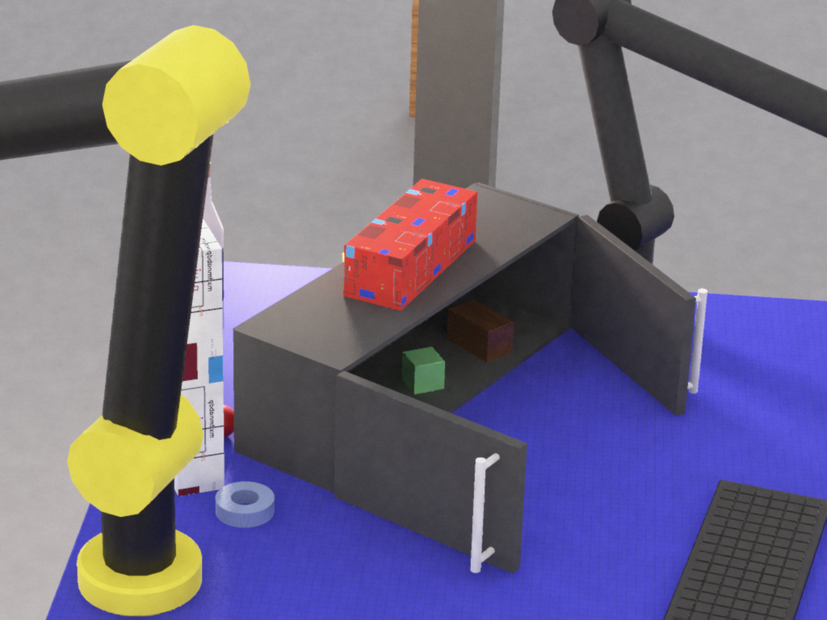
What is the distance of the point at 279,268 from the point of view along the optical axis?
3267 millimetres

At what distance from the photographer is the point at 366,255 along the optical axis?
110.70 inches

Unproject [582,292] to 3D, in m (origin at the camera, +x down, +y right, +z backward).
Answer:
(-0.022, 0.216, -3.089)

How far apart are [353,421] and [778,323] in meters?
0.727

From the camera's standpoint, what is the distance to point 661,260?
17.195 feet

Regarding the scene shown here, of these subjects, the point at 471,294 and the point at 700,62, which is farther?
the point at 471,294

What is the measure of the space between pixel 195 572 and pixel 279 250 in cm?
268.8

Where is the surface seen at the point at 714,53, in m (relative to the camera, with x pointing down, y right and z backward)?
(-0.313, 0.368, -2.957)

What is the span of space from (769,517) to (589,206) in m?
2.783

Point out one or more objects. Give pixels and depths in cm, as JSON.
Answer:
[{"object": "keyboard", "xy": [749, 555], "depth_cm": 266.3}, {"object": "box", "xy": [409, 245], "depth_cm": 282.4}]

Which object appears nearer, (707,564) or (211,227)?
(707,564)

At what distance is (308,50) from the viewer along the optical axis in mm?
6237

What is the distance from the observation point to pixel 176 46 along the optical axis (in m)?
2.290

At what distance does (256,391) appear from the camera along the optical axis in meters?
2.789

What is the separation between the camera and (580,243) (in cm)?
306.9

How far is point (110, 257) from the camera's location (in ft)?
17.000

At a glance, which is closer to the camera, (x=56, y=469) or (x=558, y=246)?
(x=558, y=246)

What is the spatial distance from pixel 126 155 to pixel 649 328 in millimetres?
2873
